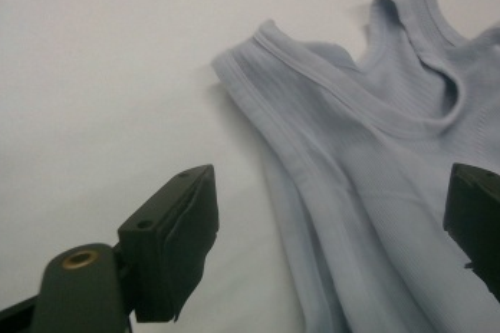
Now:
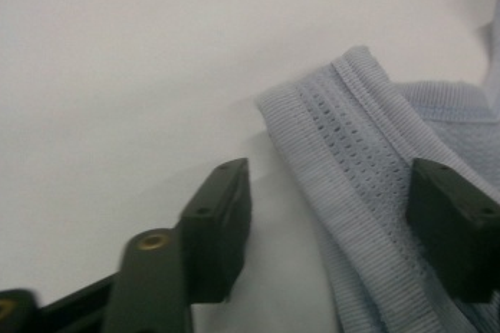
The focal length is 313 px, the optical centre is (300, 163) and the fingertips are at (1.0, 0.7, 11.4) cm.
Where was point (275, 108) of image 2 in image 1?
[223, 66]
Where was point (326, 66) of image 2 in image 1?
[250, 38]
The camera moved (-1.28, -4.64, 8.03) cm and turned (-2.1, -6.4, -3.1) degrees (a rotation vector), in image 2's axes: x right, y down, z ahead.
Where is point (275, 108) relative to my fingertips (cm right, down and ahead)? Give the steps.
Same point in image 1: (223, 66)
Lens distortion: small
Without the rotation = (223, 66) rotated by (2.1, 6.4, 3.1) degrees = (264, 52)
Shift in y = 52 - 108 = -56 px
Pixels from centre = 52 - 163 = -111 px
Depth = (focal length × move down - pixels from centre × move ahead) / shift = (313 × (-4.64) - (-111) × 8.03) / (-56) = (-1452.32 - (-891.33)) / (-56) = -560.99 / (-56) = 10.0 cm
Right of the camera = (x - centre x) × depth / focal length = (275 - 300) × 10.0 / 313 = -0.8 cm
Down from the camera = (y - centre y) × depth / focal length = (108 - 163) × 10.0 / 313 = -1.8 cm
From the fingertips = (right, down, depth) - fingertips = (-0.8, -1.8, 10.0) - (1.0, 0.7, 11.4) = (-1.8, -2.5, -1.4) cm
Would closing now pinch that exact spot? no
